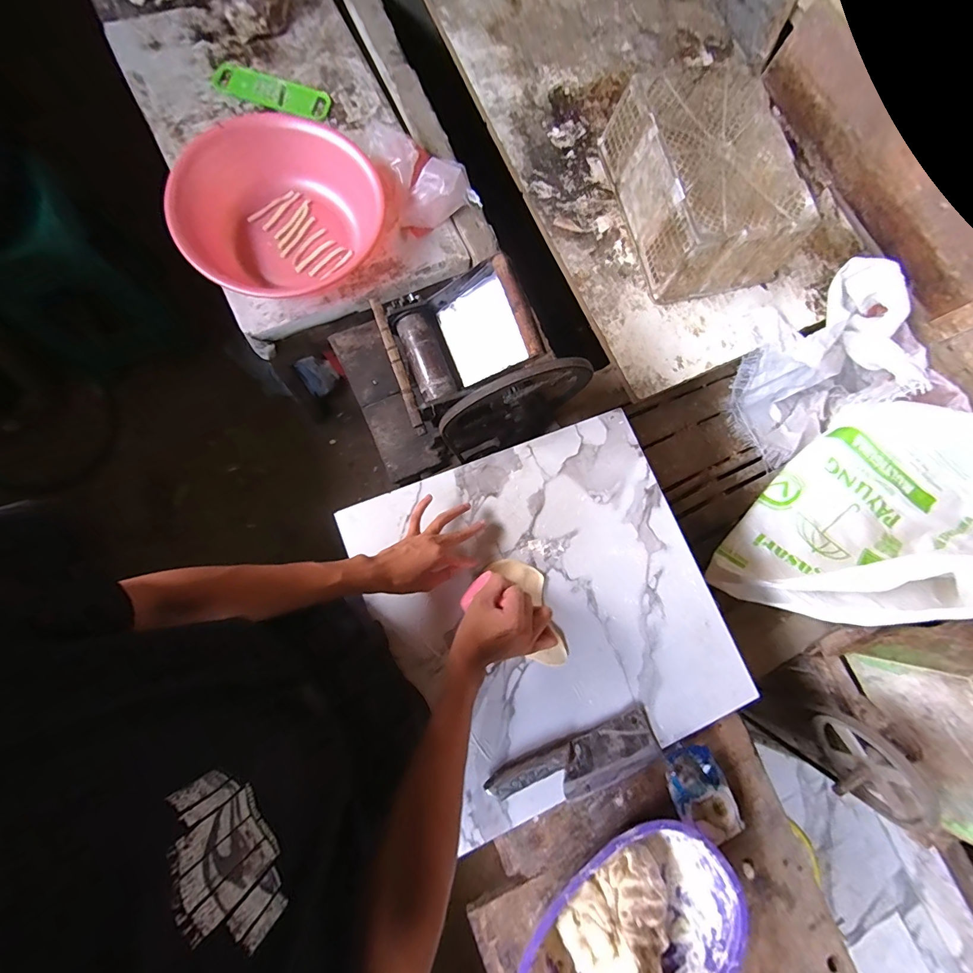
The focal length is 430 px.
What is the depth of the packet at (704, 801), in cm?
60.3
